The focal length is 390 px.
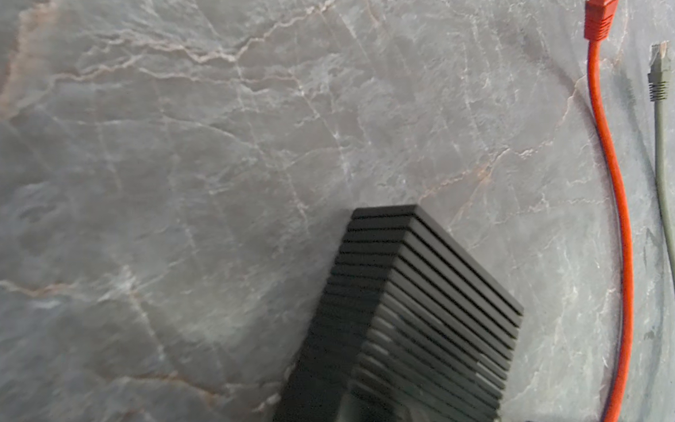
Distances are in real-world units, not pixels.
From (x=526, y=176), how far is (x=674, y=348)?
0.269 m

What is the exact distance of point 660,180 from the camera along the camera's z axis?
1.106 feet

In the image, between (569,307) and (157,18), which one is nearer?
(157,18)

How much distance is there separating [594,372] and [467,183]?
0.157m

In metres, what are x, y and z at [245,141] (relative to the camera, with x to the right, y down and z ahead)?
(-0.026, -0.018, 0.109)

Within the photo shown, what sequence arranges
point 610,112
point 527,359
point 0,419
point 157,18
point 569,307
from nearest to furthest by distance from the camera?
point 0,419 < point 157,18 < point 527,359 < point 569,307 < point 610,112

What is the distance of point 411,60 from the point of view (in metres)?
0.154

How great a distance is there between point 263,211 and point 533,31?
7.55 inches

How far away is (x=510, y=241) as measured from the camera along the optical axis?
0.622ft

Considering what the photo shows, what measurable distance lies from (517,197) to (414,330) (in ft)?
0.400

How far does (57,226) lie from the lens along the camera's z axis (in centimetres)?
8.1

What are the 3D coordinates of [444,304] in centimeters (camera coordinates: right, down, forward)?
(3.0, 2.4, 10.9)

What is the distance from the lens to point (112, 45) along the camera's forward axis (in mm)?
90

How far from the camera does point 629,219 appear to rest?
0.955 ft

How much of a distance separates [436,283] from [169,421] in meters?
0.075

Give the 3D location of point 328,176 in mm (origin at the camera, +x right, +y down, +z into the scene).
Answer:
(-3, -10, 125)

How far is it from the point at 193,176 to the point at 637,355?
0.332 metres

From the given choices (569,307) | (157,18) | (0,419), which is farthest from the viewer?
(569,307)

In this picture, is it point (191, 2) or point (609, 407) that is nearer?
point (191, 2)

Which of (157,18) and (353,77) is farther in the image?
(353,77)

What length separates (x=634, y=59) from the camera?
32.4 cm

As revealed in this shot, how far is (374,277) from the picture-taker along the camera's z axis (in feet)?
0.339

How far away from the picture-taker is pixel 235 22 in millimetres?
109
